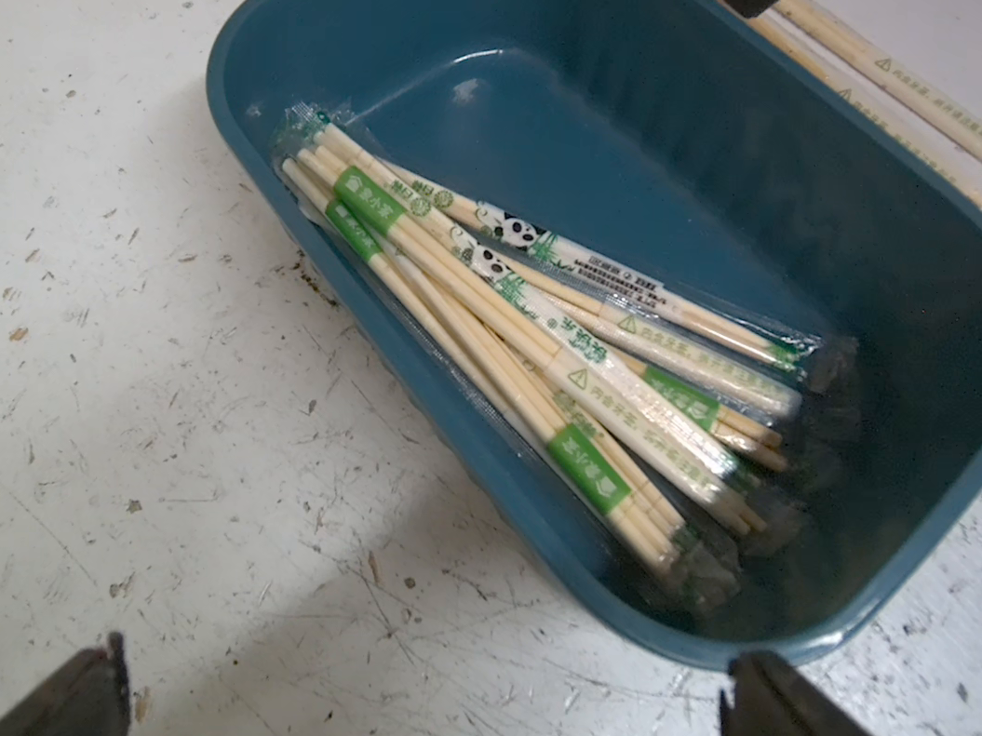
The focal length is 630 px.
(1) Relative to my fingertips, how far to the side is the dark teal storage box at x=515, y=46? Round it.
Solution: 0.04 meters to the right
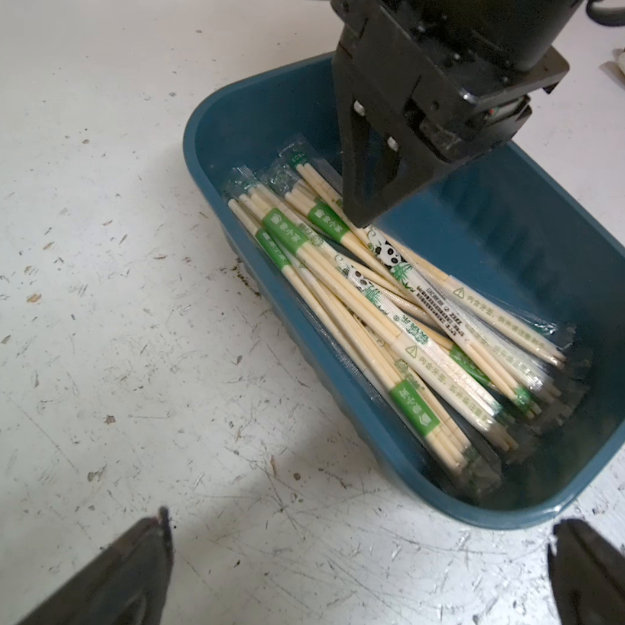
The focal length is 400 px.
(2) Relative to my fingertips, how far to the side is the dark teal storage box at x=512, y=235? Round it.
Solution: 0.10 meters to the right
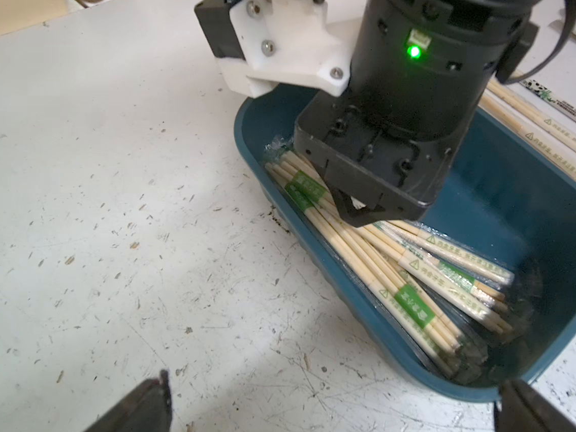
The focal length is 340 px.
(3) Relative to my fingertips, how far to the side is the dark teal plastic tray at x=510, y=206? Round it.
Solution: 0.14 meters to the right
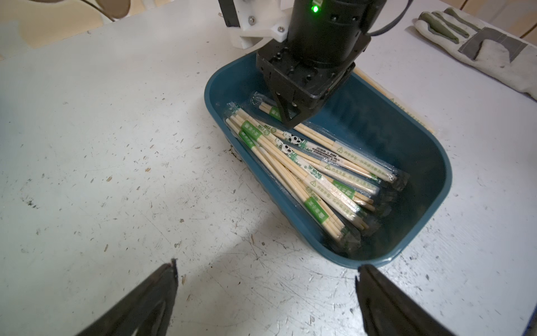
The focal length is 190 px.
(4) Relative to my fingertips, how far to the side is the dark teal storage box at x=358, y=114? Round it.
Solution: 0.12 meters to the right
